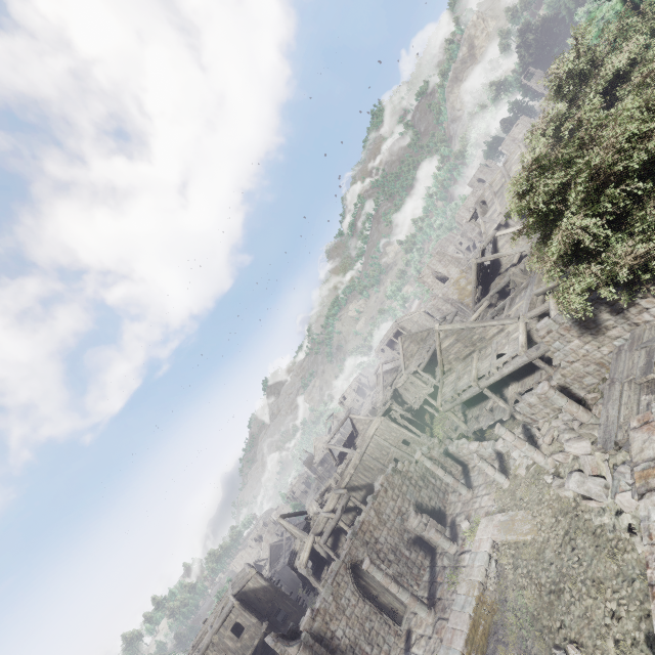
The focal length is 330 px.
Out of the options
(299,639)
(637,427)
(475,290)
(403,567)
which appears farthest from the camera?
(475,290)

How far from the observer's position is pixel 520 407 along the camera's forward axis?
17.3 metres

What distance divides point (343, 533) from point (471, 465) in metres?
15.0

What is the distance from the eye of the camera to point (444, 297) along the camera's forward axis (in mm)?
55250

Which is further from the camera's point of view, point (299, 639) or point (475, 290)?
point (475, 290)

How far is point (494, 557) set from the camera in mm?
15461

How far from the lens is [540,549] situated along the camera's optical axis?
13.1 m

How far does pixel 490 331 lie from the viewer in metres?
21.0

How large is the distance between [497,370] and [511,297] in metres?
6.72

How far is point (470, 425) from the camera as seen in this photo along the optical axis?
24.5 meters

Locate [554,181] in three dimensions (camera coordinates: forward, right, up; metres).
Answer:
(11.07, 7.66, 4.93)

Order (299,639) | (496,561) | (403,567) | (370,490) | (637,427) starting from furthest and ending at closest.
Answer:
(370,490), (403,567), (299,639), (496,561), (637,427)

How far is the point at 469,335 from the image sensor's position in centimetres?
2211

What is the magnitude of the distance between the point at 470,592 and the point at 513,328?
13760 mm

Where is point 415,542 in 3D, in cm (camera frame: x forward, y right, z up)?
(2042, 546, -1343)

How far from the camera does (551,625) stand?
36.4 feet

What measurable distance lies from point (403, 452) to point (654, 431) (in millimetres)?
33861

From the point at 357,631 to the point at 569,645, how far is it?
11300mm

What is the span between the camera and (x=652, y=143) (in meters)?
9.04

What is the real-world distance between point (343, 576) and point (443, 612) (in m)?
5.43

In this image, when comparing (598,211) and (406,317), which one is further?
(406,317)

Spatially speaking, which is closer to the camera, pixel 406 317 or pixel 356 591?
pixel 356 591

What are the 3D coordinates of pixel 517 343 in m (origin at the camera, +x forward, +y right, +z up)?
(18.83, 10.91, -0.91)
